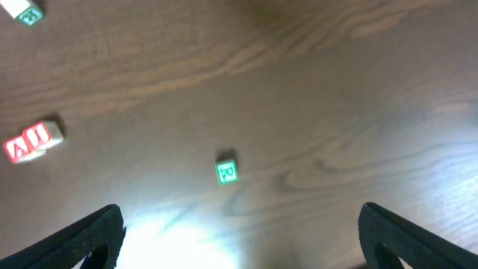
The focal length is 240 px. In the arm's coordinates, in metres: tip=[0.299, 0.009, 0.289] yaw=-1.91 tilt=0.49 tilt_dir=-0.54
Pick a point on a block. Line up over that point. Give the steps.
Block: at (42, 135)
Where the gripper would land: (219, 165)
Error right in the image ≈ -0.250 m
Error up in the image ≈ 0.043 m
Image right, in the arm's axes = (cos(yaw), sin(yaw)) = (cos(-1.91), sin(-1.91)) = (-0.333, -0.943)
Image up, in the arm's axes = (-sin(yaw), cos(yaw)) = (0.943, -0.333)
Move = error right × image right + error up × image up = -0.250 × (-0.333, -0.943) + 0.043 × (0.943, -0.333) = (0.124, 0.221) m
Target = tip + move = (0.299, 0.009) + (0.124, 0.221) = (0.423, 0.230) m
Distance to move = √(0.124² + 0.221²) = 0.253 m
Already lined up (within 0.02 m)? 0.253 ≥ 0.02, so no
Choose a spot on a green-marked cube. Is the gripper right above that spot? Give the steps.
Green-marked cube: at (226, 169)
Where the gripper would land: (219, 165)
Error right in the image ≈ 0.011 m
Error up in the image ≈ -0.005 m
Image right, in the arm's axes = (cos(yaw), sin(yaw)) = (cos(-1.91), sin(-1.91)) = (-0.333, -0.943)
Image up, in the arm's axes = (-sin(yaw), cos(yaw)) = (0.943, -0.333)
Move = error right × image right + error up × image up = 0.011 × (-0.333, -0.943) + (-0.005) × (0.943, -0.333) = (-0.008, -0.009) m
Target = tip + move = (0.299, 0.009) + (-0.008, -0.009) = (0.291, 0.000) m
Distance to move = √((-0.008)² + (-0.009)²) = 0.012 m
Lined up (within 0.02 m)? 0.012 < 0.02, so yes
